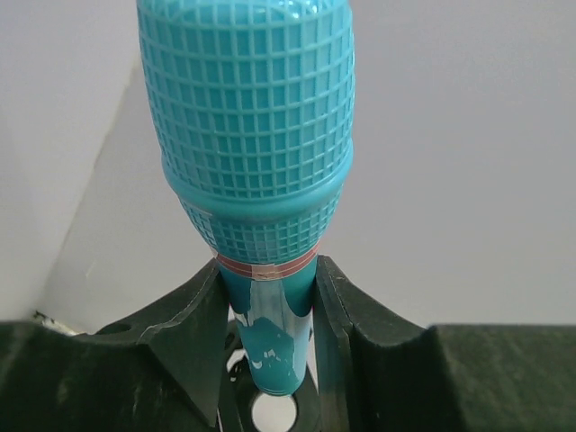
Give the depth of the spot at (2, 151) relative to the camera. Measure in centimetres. 21.7cm
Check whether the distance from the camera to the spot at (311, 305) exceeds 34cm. Nope
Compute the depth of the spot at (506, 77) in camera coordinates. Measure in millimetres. 266mm
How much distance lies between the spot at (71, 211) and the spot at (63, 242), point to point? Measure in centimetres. 5.8cm
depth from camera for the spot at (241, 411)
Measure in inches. 8.3in
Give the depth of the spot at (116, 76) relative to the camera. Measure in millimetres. 287mm
